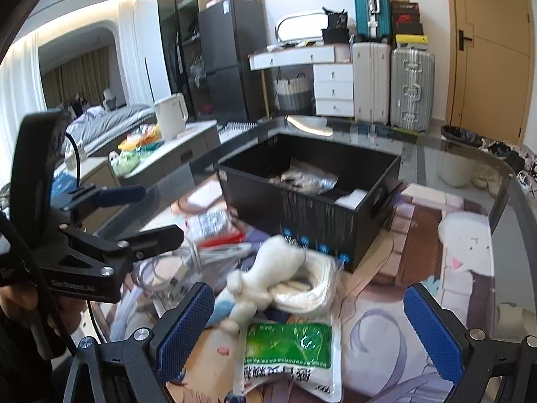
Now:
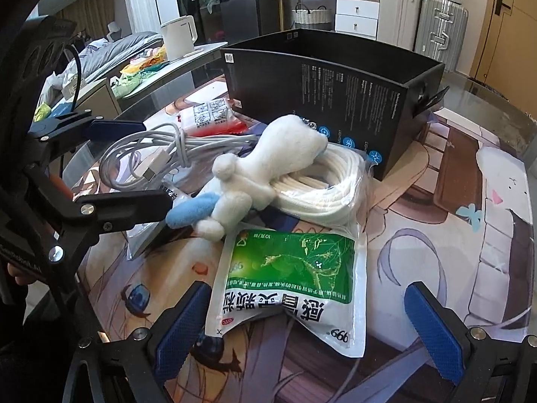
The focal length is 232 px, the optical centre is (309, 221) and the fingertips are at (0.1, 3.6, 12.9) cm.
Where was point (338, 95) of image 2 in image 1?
[311, 216]
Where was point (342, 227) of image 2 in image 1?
[322, 316]
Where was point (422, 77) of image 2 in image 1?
[377, 184]
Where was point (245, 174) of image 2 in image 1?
[249, 287]
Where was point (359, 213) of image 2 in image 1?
[333, 306]
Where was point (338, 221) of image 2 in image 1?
[318, 313]
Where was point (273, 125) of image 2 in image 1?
[264, 246]
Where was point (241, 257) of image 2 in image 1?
[252, 343]
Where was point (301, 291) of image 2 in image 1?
[295, 363]
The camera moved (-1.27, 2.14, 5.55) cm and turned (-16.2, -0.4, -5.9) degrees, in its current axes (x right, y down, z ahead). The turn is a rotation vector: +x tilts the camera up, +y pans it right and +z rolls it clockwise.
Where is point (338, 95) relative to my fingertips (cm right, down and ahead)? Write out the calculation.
Match in image 1: (311, 216)
Lens distortion: too large to triangulate
Depth by eye ≈ 13.1 cm
Right of the camera ≈ 1.9 cm
Down from the camera ≈ -8.0 cm
Offset = (right, down, depth) - fingertips = (1.9, -8.0, 13.1) - (0.1, 3.6, 12.9) = (1.8, -11.6, 0.2) cm
Would the fingertips close on that exact spot? no
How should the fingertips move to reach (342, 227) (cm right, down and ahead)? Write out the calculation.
Match in image 1: (322, 316)
Lens distortion: small
With the camera's turn undone = (322, 316) rotated by (16.2, 0.4, 5.9) degrees = (317, 247)
Disparity in x = 317 - 342 = -25 px
Pixels from centre = 317 - 309 = 8 px
Depth = (focal length × move right - pixels from centre × move ahead) / disparity = (232 × (-1.27) - 8 × 5.55) / (-25) = (-294.64 - 44.4) / (-25) = -339.04 / (-25) = 13.6 cm
Right of the camera = (x - centre x) × depth / focal length = (342 - 309) × 13.6 / 232 = 1.9 cm
Down from the camera = (y - centre y) × depth / focal length = (227 - 221) × 13.6 / 232 = 0.4 cm
Offset = (right, down, depth) - fingertips = (1.9, 0.4, 13.6) - (0.1, 3.6, 12.9) = (1.8, -3.2, 0.7) cm
Would the fingertips close on that exact spot? no
